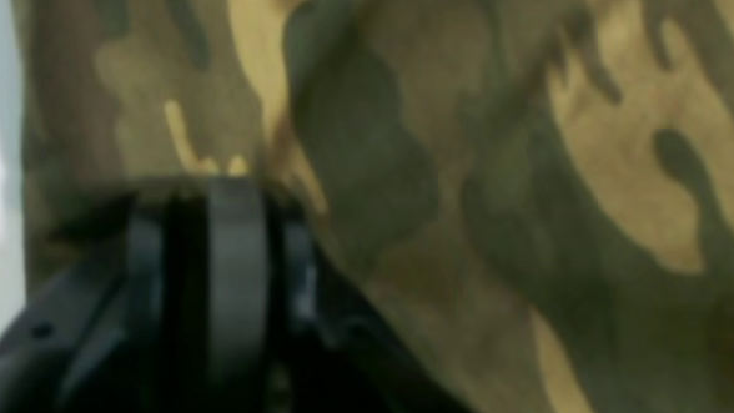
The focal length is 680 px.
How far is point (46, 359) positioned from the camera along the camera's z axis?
72 mm

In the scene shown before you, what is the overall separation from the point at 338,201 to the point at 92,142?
0.045 meters

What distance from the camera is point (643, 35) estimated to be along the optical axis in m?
0.150

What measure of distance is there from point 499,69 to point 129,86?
0.225 feet

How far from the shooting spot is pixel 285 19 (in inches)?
4.96

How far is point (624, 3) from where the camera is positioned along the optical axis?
150mm

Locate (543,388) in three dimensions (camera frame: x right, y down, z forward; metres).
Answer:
(0.032, 0.034, 0.135)

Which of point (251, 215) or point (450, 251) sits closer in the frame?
point (251, 215)

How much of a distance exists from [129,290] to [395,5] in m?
0.077

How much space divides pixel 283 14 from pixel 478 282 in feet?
0.199

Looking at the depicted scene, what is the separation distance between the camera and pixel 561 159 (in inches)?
5.43

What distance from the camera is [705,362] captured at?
146mm

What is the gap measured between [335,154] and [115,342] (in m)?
0.059

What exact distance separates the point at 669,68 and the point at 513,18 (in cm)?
3.4

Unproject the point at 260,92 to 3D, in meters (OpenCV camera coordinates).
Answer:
(-0.020, -0.020, 0.123)

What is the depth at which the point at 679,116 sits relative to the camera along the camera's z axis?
5.85 inches

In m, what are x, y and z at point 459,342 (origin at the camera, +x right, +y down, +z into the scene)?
(0.016, 0.025, 0.130)

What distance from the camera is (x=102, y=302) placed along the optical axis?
3.35 inches

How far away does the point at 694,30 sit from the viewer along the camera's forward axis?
0.154 metres
